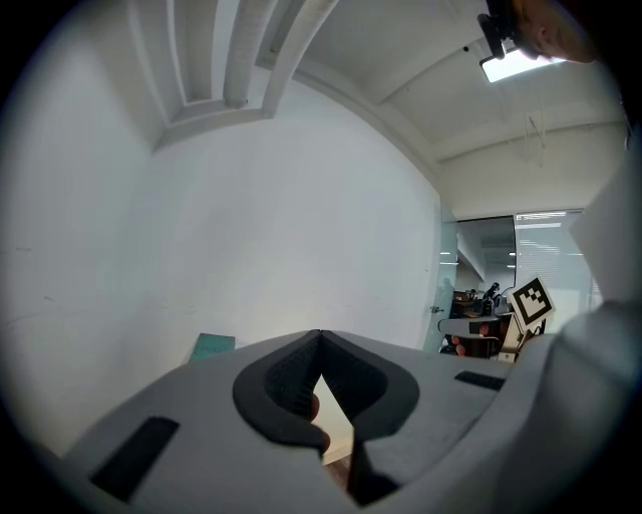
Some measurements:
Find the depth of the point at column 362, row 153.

103.2 centimeters

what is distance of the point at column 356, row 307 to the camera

99.2 centimeters

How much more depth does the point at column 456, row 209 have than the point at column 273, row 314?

116.5 centimeters

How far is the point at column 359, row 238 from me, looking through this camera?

100.2 centimeters

